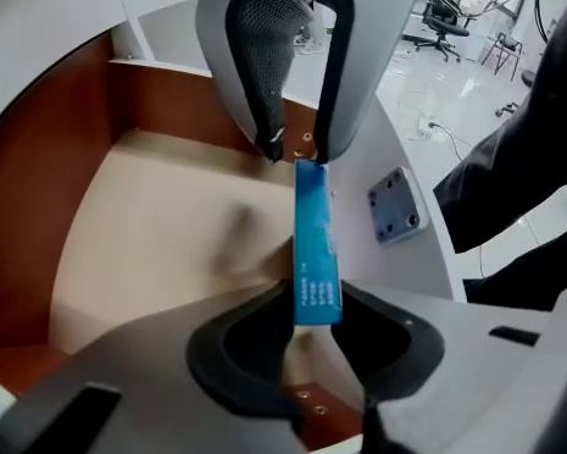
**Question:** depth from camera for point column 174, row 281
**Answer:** Roughly 141 mm.

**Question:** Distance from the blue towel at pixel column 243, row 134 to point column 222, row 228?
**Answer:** Not in the image.

